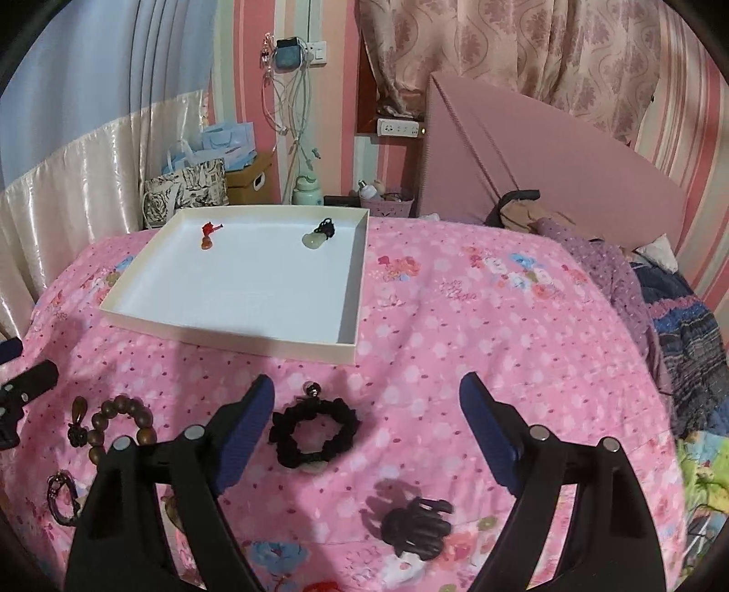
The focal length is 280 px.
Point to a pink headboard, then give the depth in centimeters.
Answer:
(546, 177), 85.9 centimeters

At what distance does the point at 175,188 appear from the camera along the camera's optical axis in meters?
0.55

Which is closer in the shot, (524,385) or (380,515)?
(380,515)

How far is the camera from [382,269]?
1.161ft

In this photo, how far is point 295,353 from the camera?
24.6 cm

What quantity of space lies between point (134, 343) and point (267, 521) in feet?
0.82

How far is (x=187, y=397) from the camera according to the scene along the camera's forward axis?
0.21 metres

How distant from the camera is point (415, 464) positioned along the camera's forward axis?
7.55 inches

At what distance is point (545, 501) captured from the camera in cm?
4.3

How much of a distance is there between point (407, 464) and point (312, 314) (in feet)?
0.58

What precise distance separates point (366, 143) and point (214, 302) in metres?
0.86

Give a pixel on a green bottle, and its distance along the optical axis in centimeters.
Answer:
(308, 191), 95.1 centimeters

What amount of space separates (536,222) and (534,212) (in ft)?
0.17

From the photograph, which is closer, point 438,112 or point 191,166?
point 191,166

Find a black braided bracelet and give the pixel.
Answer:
[314, 430]

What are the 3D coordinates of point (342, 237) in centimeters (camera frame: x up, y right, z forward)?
(8.9, -3.3, 40.0)

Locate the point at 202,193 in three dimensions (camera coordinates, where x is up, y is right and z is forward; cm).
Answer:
(27.0, -42.0, 60.0)

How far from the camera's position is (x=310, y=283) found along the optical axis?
329 millimetres

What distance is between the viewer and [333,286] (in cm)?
32.9

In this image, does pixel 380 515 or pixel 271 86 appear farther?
pixel 271 86
